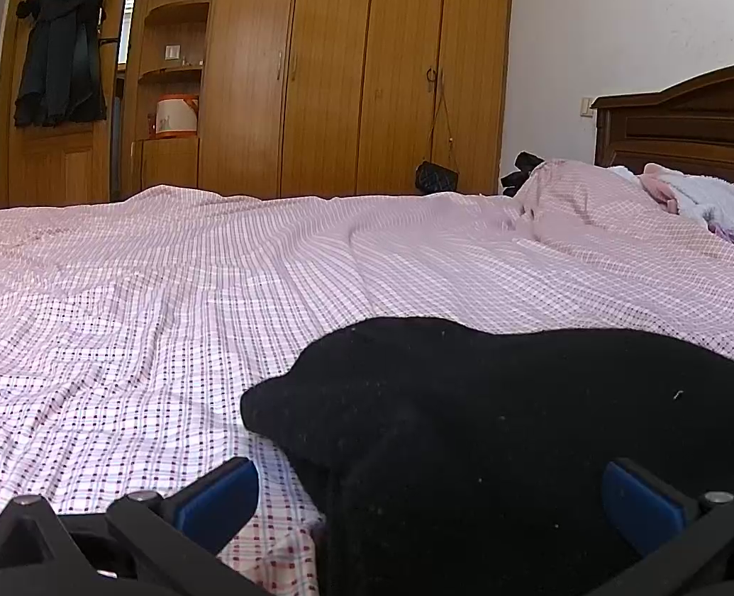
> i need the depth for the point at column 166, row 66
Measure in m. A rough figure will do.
3.38 metres
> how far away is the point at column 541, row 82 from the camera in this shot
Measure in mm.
2907 millimetres
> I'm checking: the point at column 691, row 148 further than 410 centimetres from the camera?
No
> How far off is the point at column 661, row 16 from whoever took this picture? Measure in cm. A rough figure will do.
192 centimetres
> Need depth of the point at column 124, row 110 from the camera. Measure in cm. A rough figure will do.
346 centimetres
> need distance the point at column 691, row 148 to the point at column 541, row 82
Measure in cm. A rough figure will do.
141 centimetres
